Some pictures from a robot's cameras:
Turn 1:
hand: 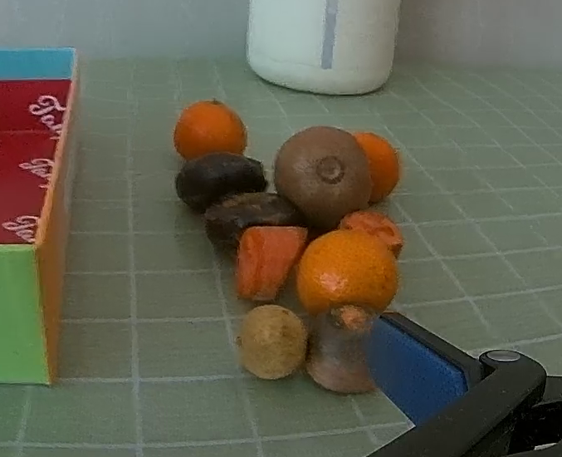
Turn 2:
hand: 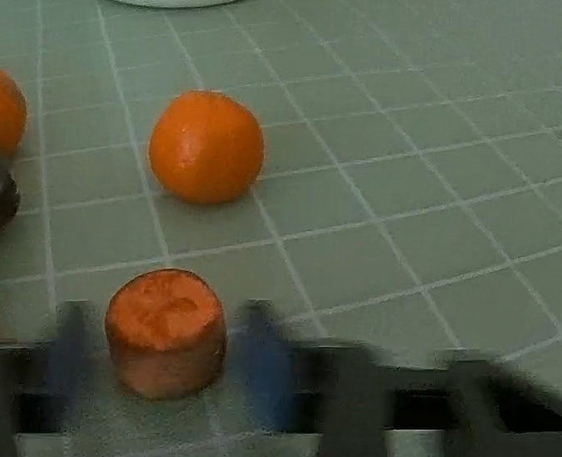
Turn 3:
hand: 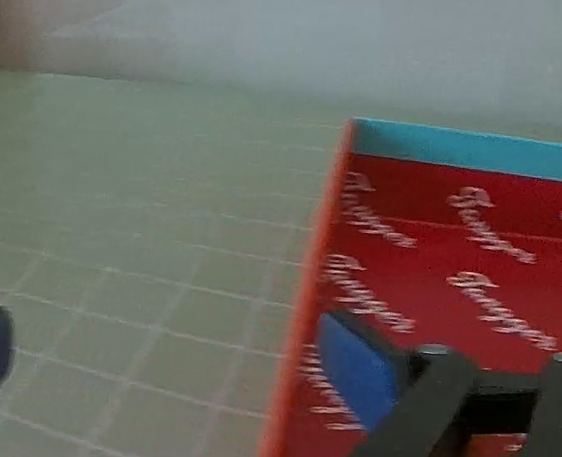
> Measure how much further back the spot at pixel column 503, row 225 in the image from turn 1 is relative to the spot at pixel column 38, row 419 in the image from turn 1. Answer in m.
0.154 meters
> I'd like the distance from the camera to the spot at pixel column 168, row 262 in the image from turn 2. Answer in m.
0.193 meters
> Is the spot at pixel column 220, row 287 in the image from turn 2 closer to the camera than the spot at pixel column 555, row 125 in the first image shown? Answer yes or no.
yes
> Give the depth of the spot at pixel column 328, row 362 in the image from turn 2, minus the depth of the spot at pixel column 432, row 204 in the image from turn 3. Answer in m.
-0.238 meters
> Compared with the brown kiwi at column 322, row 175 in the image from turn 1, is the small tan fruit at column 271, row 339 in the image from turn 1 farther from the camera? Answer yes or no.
no
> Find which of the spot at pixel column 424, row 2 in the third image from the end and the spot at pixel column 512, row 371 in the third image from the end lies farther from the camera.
the spot at pixel column 424, row 2 in the third image from the end
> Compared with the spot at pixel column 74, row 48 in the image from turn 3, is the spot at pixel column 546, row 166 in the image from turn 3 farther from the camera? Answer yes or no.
no
